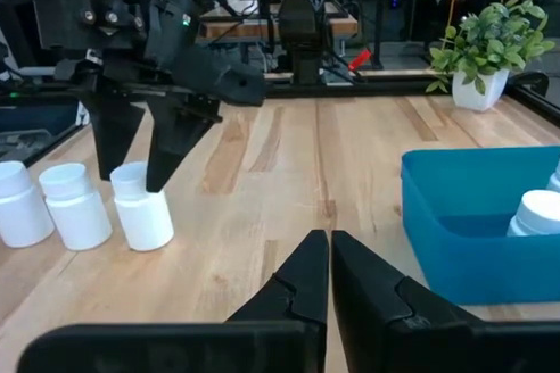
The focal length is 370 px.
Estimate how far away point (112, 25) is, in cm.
23.7
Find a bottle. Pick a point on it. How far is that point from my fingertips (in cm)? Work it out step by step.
Where the fingertips would meet: pixel (337, 248), depth ~ 10.9 cm
Bottle: pixel (73, 200), depth ~ 30.8 cm
Forward = object depth - fingertip depth = 30.8 - 10.9 = 19.9 cm
Right of the fingertips ~ -20.1 cm
Down from the fingertips ~ -0.6 cm
Total distance = sqrt(forward**2 + right**2 + down**2) = sqrt(19.9**2 + (-20.1)**2 + (-0.6)**2) = 28.3 cm
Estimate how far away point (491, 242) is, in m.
0.234
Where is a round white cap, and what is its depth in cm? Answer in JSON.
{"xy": [2, 181], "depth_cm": 30.6}
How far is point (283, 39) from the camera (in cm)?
64.2
